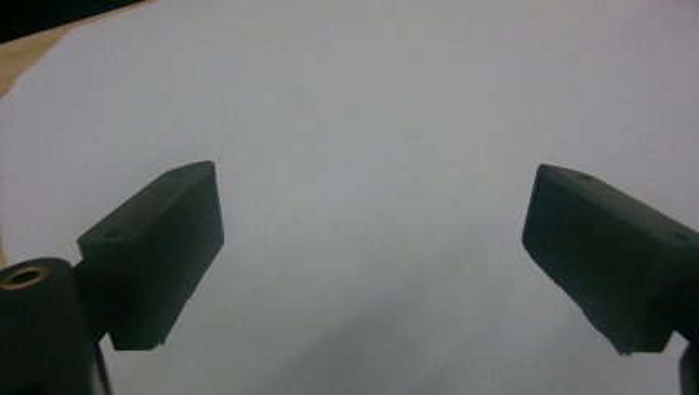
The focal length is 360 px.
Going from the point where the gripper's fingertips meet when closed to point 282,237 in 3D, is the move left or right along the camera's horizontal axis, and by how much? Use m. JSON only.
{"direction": "left", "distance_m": 0.034}

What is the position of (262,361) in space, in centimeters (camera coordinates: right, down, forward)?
(-3.0, 5.7, 12.3)

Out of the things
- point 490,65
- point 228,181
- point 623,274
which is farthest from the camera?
point 490,65

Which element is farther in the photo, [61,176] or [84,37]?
[84,37]

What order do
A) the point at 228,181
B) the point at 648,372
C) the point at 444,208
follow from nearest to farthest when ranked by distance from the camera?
the point at 648,372 < the point at 444,208 < the point at 228,181

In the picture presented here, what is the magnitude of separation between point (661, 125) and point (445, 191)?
0.403 ft

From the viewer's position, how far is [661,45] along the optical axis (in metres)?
0.234

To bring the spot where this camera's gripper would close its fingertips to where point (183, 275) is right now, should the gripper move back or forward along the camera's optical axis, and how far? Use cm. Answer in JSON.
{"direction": "back", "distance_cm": 2.9}

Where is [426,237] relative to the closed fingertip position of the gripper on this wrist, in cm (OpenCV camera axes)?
(2.8, 2.2, 4.4)

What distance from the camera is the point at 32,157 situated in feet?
0.672

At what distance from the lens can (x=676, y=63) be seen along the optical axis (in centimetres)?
21.9

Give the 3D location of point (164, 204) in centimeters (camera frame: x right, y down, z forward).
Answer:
(-3.8, 0.1, 7.4)

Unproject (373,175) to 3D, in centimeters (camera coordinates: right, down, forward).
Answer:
(1.2, -1.1, 17.6)

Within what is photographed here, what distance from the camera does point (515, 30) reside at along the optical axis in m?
0.260

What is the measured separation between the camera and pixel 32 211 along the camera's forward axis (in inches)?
6.95

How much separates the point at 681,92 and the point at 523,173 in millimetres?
119

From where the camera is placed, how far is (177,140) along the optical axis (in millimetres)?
205

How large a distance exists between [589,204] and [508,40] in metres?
0.217

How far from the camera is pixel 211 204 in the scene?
9.3cm

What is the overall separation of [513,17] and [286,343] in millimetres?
284

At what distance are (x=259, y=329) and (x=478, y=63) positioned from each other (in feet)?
0.680

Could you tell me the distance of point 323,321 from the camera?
131mm

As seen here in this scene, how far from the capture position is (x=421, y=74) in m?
0.230

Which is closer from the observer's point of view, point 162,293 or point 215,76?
point 162,293

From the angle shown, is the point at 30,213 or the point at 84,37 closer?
the point at 30,213

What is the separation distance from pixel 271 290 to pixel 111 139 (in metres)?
0.149

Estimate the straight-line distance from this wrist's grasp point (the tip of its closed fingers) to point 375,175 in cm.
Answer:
6.8
